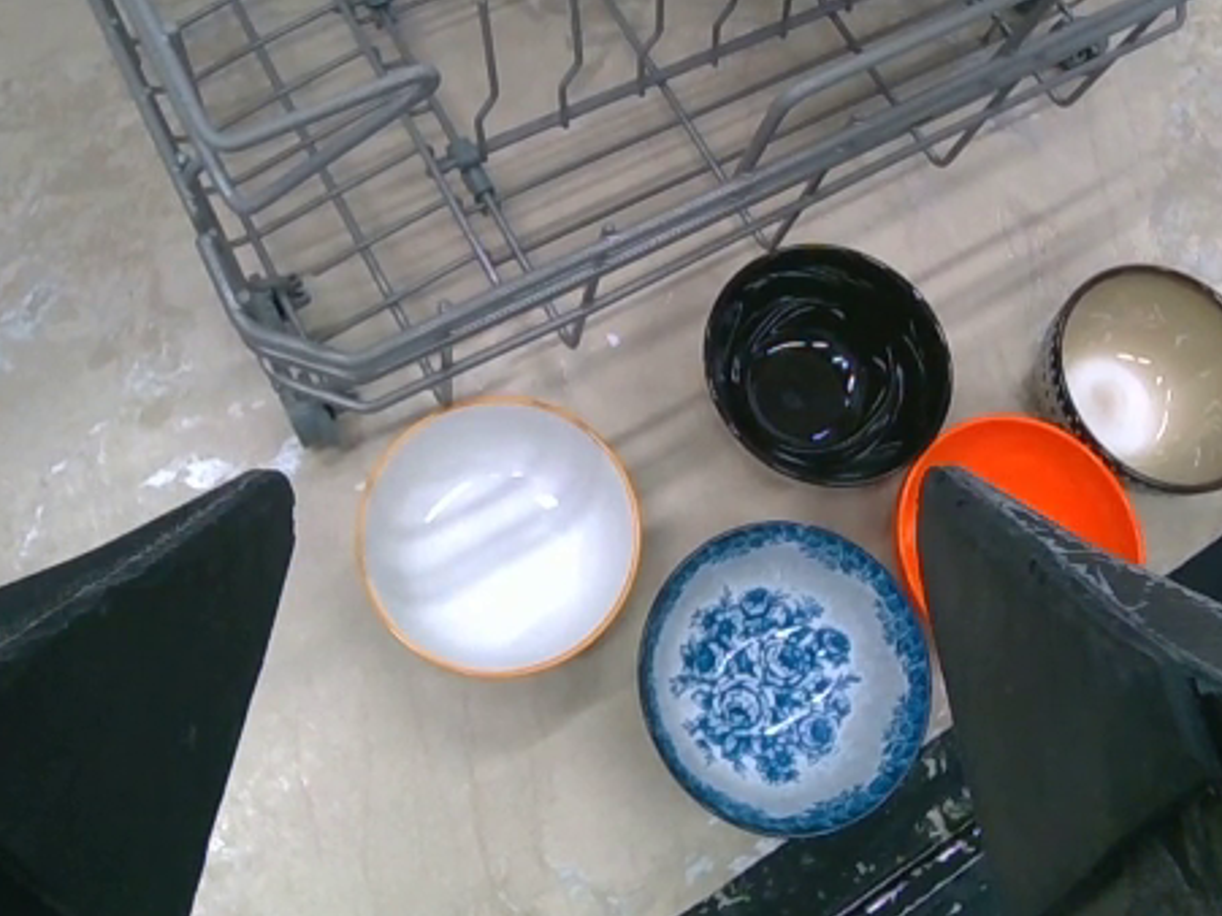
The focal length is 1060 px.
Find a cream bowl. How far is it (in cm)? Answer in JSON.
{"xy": [499, 535], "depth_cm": 46.0}
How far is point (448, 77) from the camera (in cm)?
55.1
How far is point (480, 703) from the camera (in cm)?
44.5
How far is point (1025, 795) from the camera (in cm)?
10.6
